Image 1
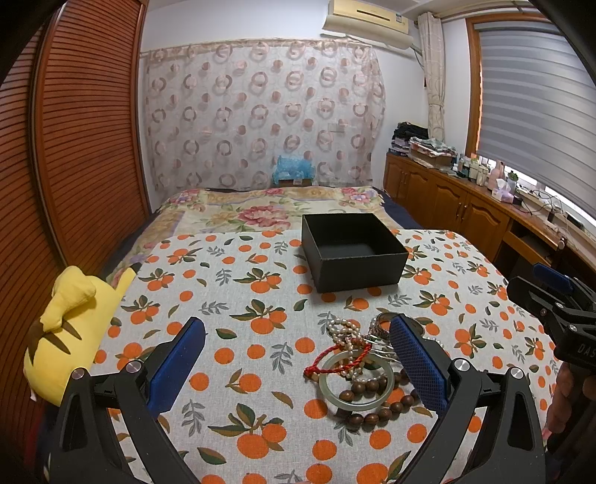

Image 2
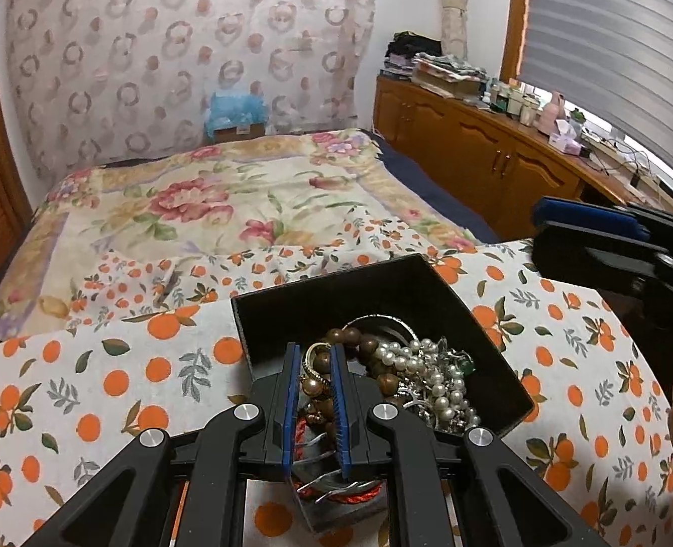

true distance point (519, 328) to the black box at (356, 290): 16.4 centimeters
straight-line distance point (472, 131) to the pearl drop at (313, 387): 156.8 centimeters
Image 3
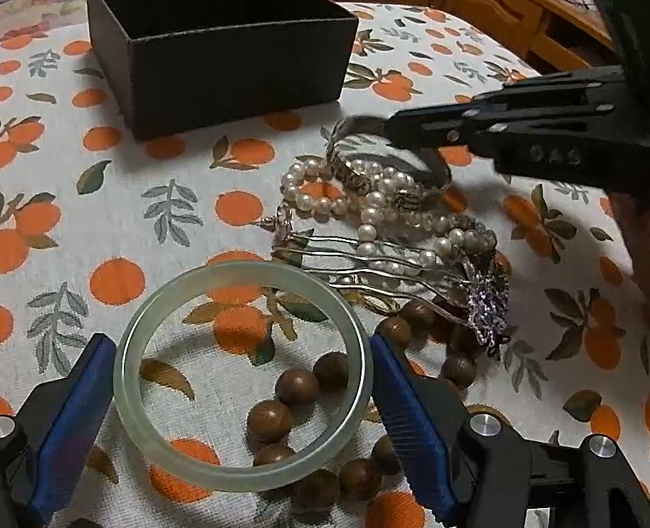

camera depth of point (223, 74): 19.4 centimeters
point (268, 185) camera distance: 20.0 centimeters
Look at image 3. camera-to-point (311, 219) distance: 19.2 centimeters
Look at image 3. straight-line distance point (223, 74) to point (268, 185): 6.0 centimeters
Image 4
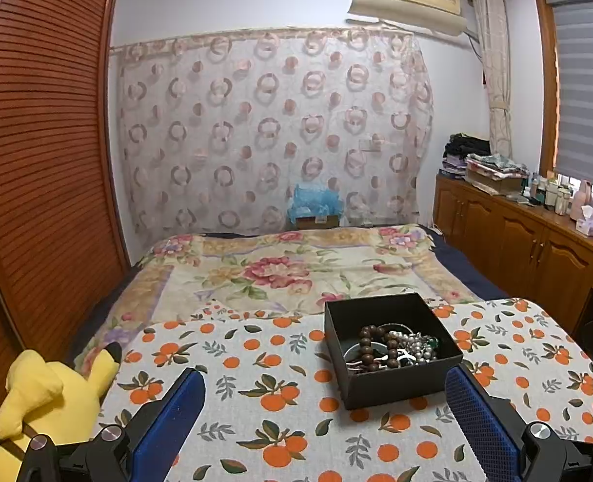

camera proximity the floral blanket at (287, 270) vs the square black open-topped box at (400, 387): the square black open-topped box
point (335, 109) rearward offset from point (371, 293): 99.2 centimeters
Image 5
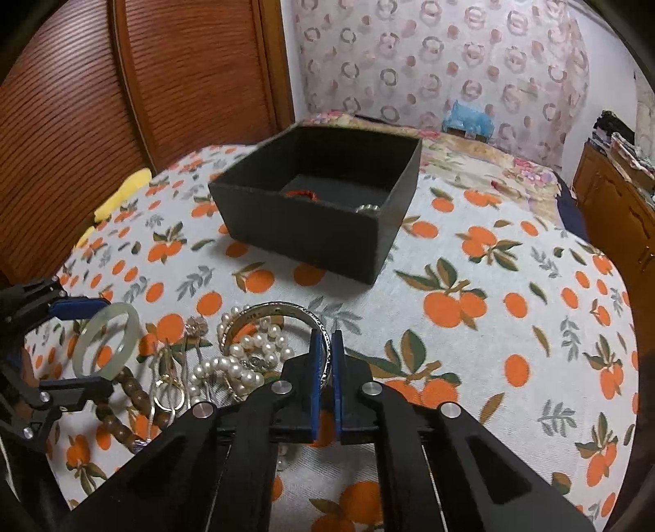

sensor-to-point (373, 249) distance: 13.5 centimeters
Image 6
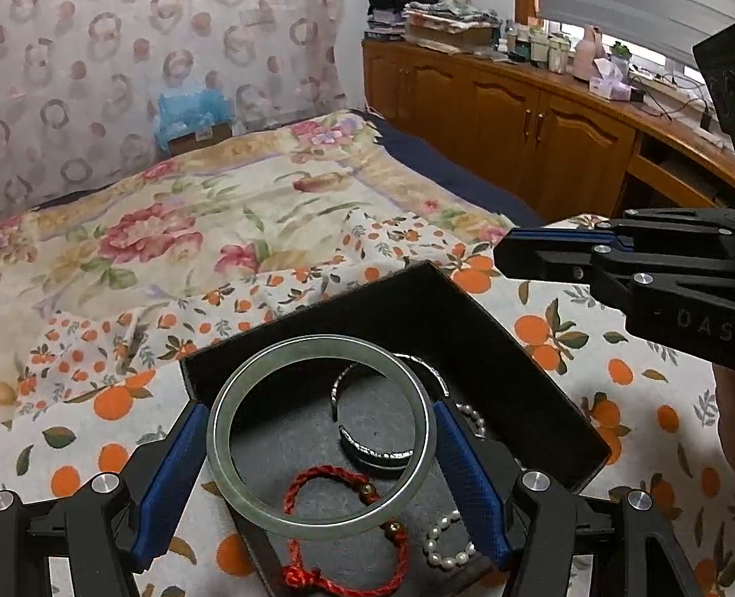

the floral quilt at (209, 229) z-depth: 82.2 centimeters
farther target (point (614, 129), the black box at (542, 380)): point (614, 129)
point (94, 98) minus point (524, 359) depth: 112.0 centimeters
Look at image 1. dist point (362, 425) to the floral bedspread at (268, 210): 119.9 centimeters
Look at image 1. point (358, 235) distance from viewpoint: 40.3 centimeters
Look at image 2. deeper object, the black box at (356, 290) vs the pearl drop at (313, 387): the black box
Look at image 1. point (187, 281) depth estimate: 31.2 centimeters
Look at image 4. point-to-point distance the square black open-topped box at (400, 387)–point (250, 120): 203.0 centimeters
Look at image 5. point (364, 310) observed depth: 15.1 centimeters
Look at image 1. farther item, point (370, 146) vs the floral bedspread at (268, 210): point (370, 146)
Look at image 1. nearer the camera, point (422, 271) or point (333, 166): point (422, 271)
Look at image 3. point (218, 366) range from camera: 14.2 centimeters
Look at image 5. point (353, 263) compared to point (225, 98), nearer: point (353, 263)
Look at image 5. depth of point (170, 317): 16.0 centimeters
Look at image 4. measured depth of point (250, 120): 197.7 centimeters
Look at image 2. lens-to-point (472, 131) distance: 133.3 centimeters
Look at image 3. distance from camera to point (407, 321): 16.2 centimeters
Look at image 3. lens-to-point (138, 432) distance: 9.9 centimeters
